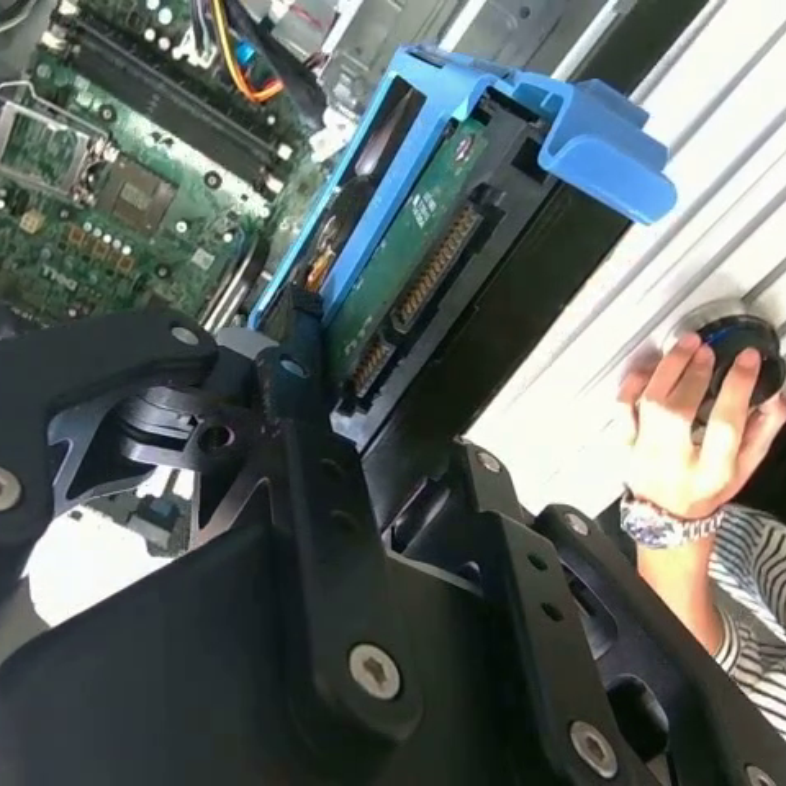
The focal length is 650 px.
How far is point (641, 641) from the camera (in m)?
0.097
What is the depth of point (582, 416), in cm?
51.6
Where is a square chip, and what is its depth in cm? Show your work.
Location: (136, 195)
Opposite edges: (106, 181), (166, 212)
Apparent span = √((166 - 106)² + (212 - 181)²) = 68 px
Real span ≈ 4.3 cm
Distance from the camera = focal length × real span / apparent span = 650 × 4.3 / 68 = 41.1 cm
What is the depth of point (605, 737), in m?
0.069
